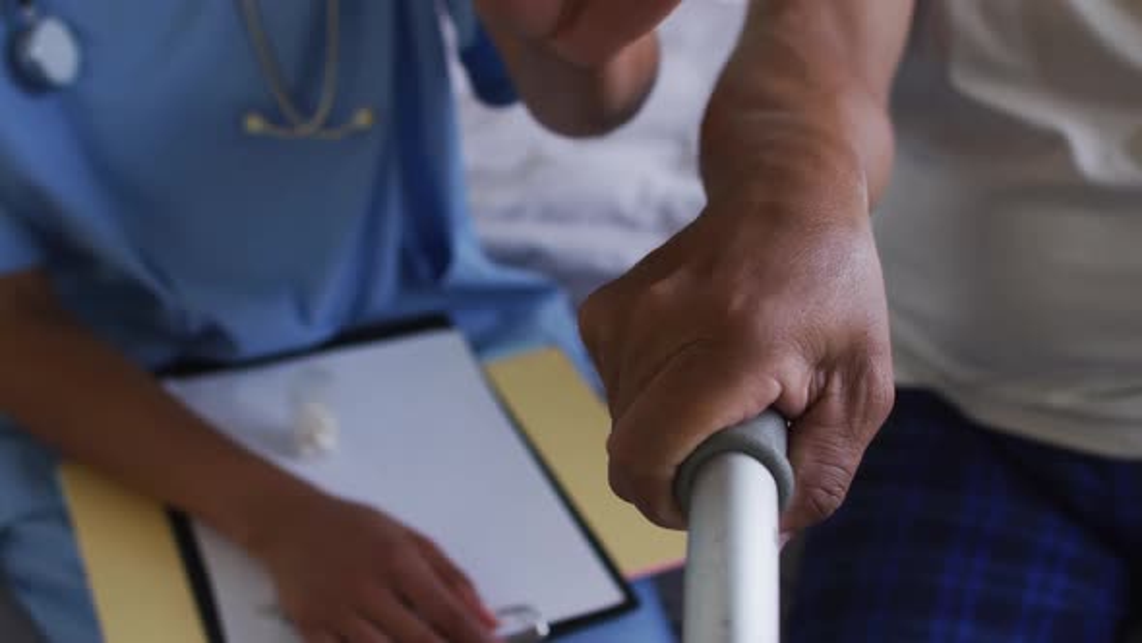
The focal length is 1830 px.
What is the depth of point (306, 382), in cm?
124.8
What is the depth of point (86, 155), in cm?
120.7
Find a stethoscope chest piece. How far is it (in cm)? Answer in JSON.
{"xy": [45, 53], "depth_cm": 115.2}
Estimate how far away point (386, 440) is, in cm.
120.1
